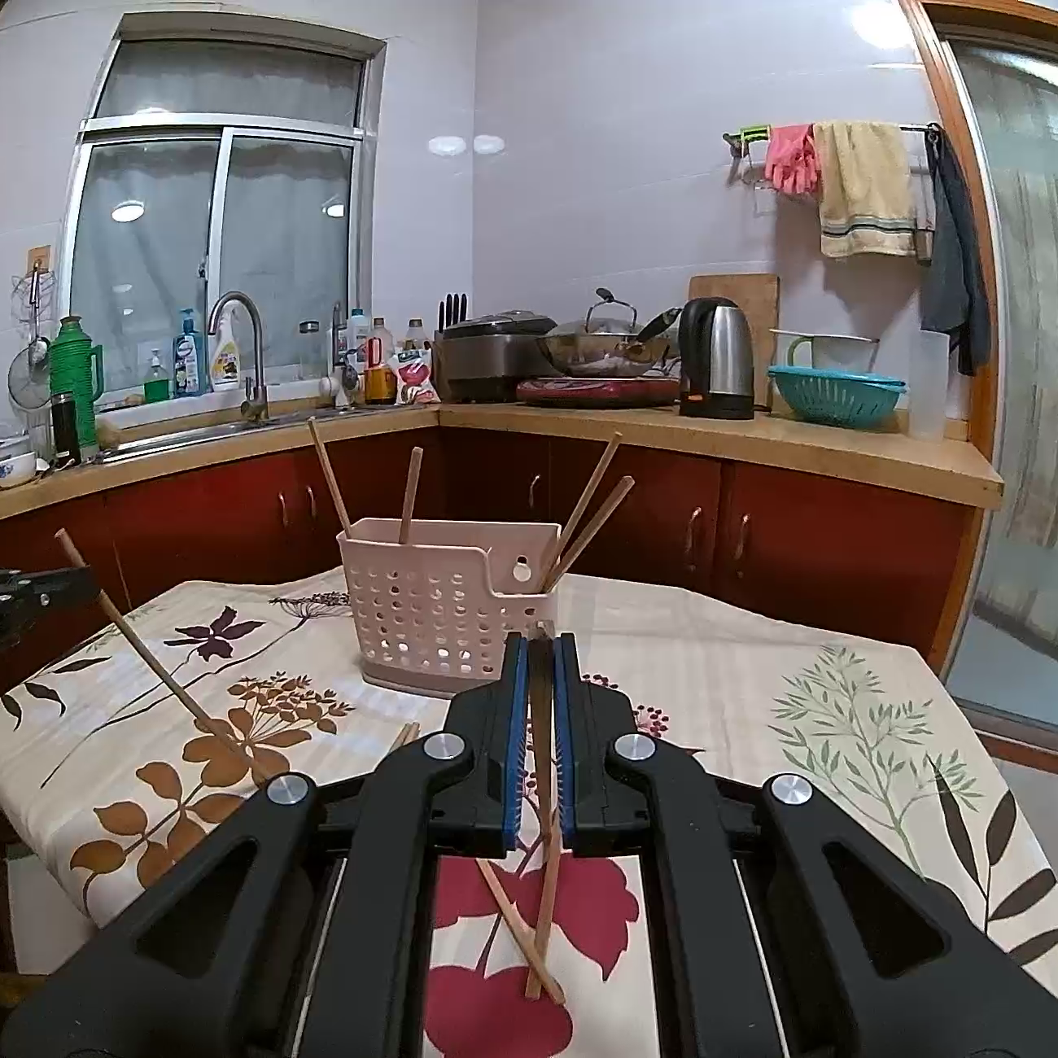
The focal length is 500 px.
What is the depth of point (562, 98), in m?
1.288
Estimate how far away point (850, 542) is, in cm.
59.7
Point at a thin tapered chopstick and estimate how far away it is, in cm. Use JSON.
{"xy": [244, 758], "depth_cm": 30.9}
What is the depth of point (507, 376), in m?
1.230
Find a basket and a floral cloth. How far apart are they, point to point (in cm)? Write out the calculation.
Basket: pixel (439, 604), depth: about 39.7 cm
Floral cloth: pixel (298, 692), depth: about 41.8 cm
Offset across the image: about 17.6 cm
Depth offset = 41.8 - 39.7 = 2.1 cm
Distance = sqrt(offset across the image^2 + depth offset^2) = sqrt(17.6^2 + 2.1^2) = 17.7 cm
